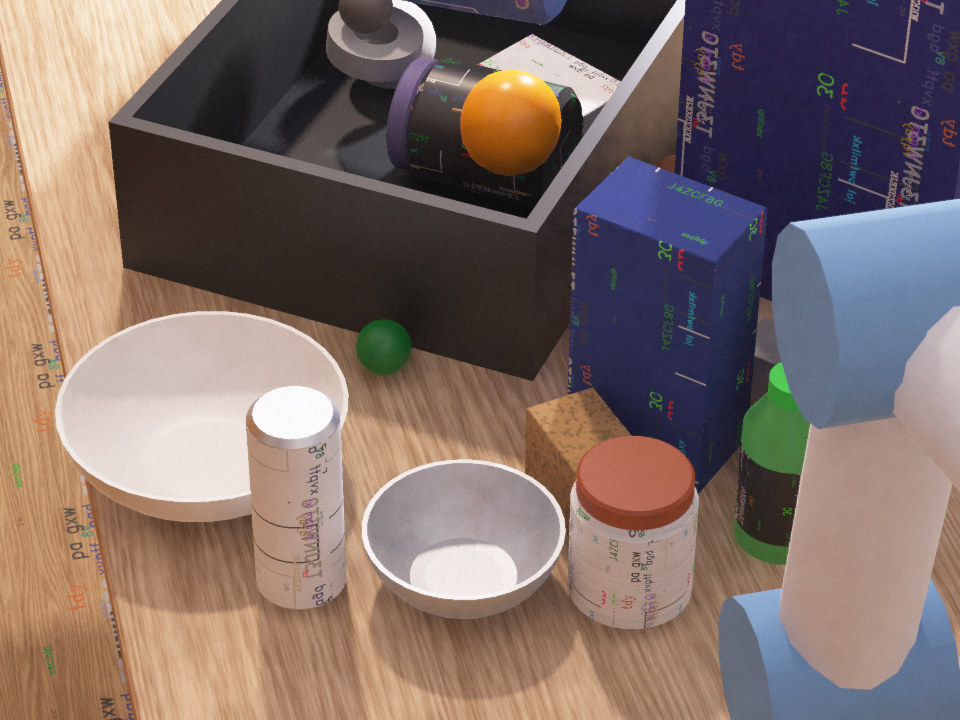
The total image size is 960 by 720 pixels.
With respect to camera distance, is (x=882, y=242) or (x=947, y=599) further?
(x=947, y=599)

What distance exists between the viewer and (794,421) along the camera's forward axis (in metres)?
1.568

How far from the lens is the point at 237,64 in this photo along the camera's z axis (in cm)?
190.7

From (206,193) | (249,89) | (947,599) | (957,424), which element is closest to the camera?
(957,424)

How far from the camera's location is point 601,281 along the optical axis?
161.6cm

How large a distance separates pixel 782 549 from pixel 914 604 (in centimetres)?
34.1

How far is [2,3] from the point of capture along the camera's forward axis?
2.098 metres

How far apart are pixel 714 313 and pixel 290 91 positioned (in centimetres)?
52.9

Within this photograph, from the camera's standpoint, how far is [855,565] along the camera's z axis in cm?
124.5

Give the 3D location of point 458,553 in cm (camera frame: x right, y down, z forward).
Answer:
(-1.3, 11.6, 162.7)

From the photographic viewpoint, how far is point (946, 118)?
165.2 cm

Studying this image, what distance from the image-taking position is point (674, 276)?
5.184ft

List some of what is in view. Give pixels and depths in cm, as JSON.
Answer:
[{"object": "ball", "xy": [383, 347], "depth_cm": 173.5}, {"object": "bowl", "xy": [463, 537], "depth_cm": 163.6}]

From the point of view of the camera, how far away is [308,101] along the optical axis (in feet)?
6.538

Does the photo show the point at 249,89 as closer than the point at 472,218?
No

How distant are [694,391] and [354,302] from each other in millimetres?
266

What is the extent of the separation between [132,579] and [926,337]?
0.640 m

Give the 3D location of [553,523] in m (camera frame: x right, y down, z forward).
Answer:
(0.043, 0.096, 1.603)
